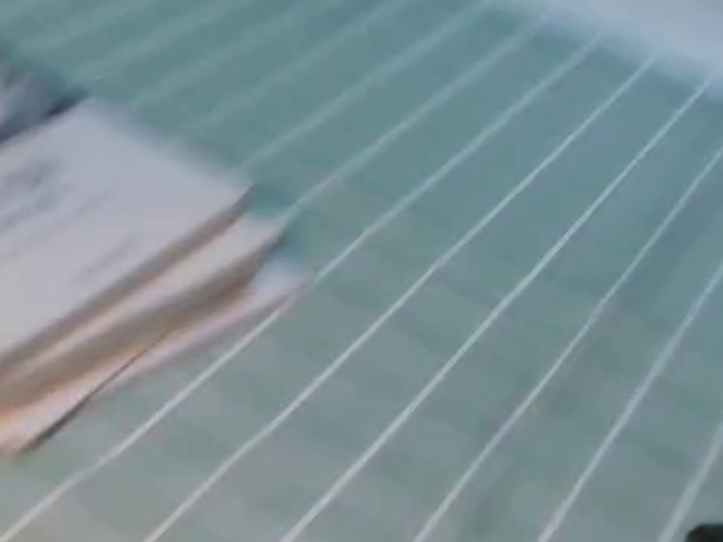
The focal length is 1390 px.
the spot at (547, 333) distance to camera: 25.4 inches
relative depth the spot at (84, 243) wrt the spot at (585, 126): -9.3 inches
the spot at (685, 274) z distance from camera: 27.8 inches
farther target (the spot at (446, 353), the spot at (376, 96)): the spot at (376, 96)
